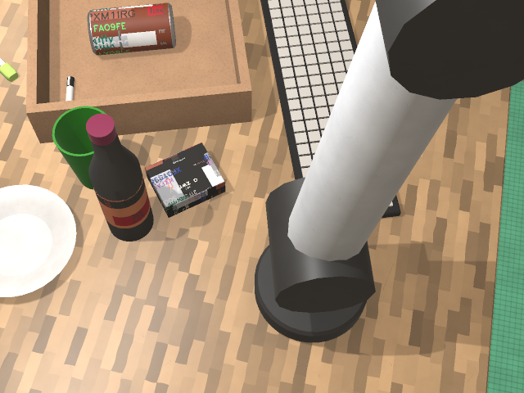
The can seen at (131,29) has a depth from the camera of 107 centimeters.
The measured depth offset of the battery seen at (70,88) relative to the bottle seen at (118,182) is 23 centimeters.
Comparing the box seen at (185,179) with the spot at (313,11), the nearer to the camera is the box seen at (185,179).
